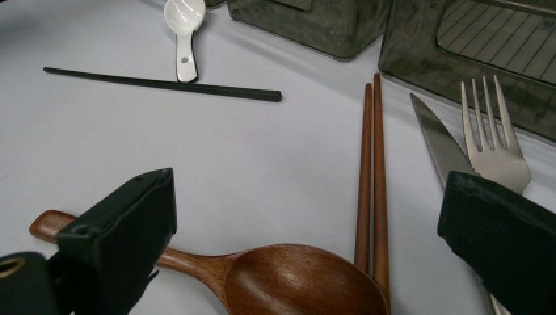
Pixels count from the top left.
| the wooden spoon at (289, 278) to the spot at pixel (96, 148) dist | 16 cm |
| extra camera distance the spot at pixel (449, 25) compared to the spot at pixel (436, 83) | 6 cm |
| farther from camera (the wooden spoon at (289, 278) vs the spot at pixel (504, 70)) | The spot at pixel (504, 70) |
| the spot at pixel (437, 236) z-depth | 13 cm |
